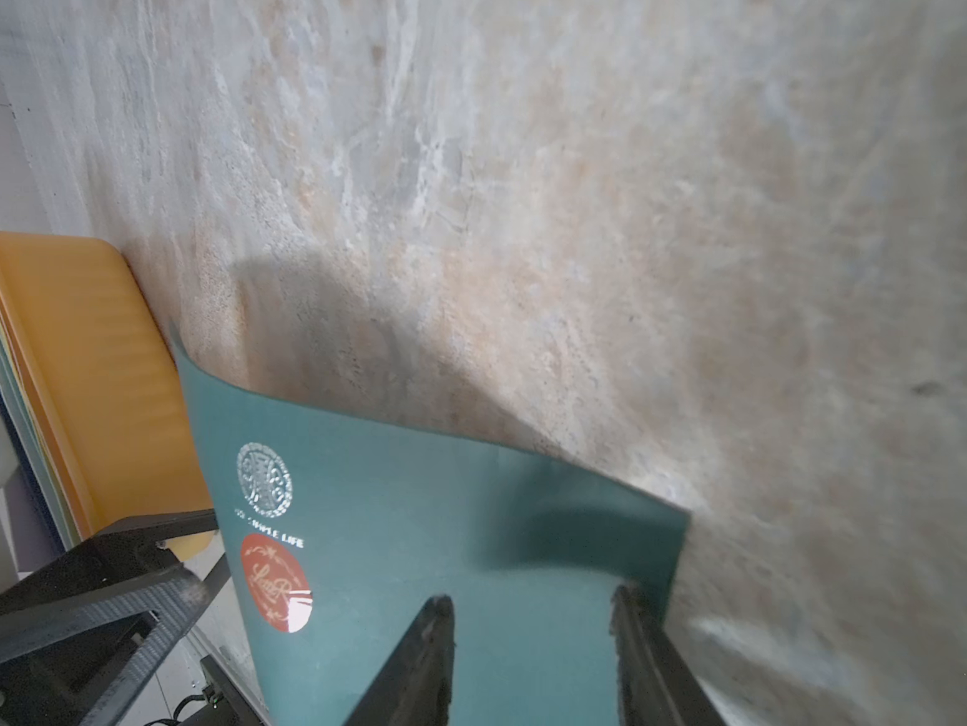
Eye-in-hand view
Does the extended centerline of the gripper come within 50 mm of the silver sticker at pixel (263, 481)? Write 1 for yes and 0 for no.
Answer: 0
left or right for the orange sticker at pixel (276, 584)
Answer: Left, that's it.
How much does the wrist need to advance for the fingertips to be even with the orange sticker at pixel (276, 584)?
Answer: Approximately 1.9 in.
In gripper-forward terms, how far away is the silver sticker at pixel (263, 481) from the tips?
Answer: 2.0 in from the fingertips.
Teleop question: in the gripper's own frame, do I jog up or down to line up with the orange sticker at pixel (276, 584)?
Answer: It's down.
